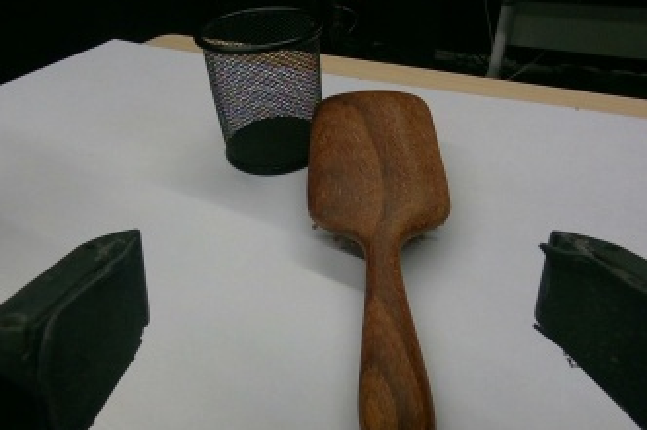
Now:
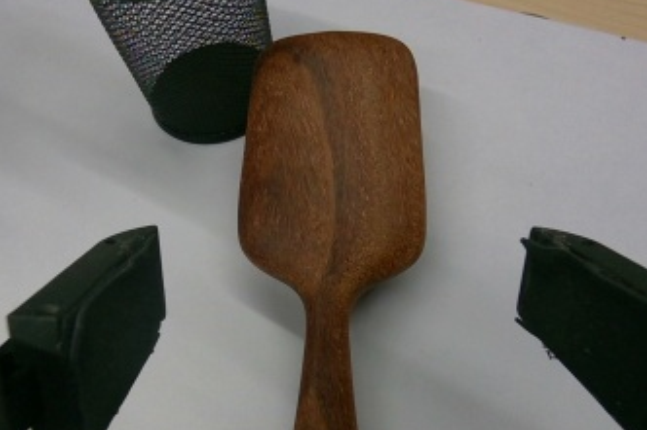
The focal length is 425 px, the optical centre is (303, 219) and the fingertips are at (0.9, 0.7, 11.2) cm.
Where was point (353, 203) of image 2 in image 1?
[395, 178]
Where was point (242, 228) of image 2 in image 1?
[311, 201]
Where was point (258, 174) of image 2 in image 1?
[322, 167]
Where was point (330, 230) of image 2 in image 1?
[380, 193]
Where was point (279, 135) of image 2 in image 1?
[336, 144]
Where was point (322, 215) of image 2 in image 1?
[373, 184]
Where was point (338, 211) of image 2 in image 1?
[384, 182]
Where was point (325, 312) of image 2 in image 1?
[381, 245]
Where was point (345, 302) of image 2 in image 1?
[396, 240]
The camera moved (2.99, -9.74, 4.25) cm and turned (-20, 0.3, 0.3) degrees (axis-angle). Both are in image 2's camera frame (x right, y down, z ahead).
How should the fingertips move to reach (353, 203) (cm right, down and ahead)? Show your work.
Same point in image 1: (395, 178)
Lens distortion: small
With the camera's turn undone = (395, 178) rotated by (20, -0.3, -0.3) degrees = (401, 16)
Disparity in y = 16 - 203 = -187 px
Pixels from centre = 16 - 219 = -203 px
Depth = (focal length * move down - pixels from centre * move ahead) / disparity = (425 * (-9.74) - (-203) * 4.25) / (-187) = (-4139.5 - (-862.75)) / (-187) = -3276.75 / (-187) = 17.5 cm
Right of the camera = (x - centre x) * depth / focal length = (353 - 303) * 17.5 / 425 = 2.1 cm
Down from the camera = (y - centre y) * depth / focal length = (203 - 219) * 17.5 / 425 = -0.7 cm
Offset = (right, down, depth) - fingertips = (2.1, -0.7, 17.5) - (0.9, 0.7, 11.2) = (1.2, -1.4, 6.3) cm
Between the fingers? no
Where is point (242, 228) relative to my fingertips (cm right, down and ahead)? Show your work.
Same point in image 1: (311, 201)
Lens distortion: small
With the camera's turn undone = (311, 201) rotated by (20, -0.3, -0.3) degrees = (309, 44)
Disparity in y = 44 - 228 = -184 px
Pixels from centre = 44 - 219 = -175 px
Depth = (focal length * move down - pixels from centre * move ahead) / disparity = (425 * (-9.74) - (-175) * 4.25) / (-184) = (-4139.5 - (-743.75)) / (-184) = -3395.75 / (-184) = 18.5 cm
Right of the camera = (x - centre x) * depth / focal length = (242 - 303) * 18.5 / 425 = -2.7 cm
Down from the camera = (y - centre y) * depth / focal length = (228 - 219) * 18.5 / 425 = 0.4 cm
Offset = (right, down, depth) - fingertips = (-2.7, 0.4, 18.5) - (0.9, 0.7, 11.2) = (-3.6, -0.3, 7.3) cm
Between the fingers? no
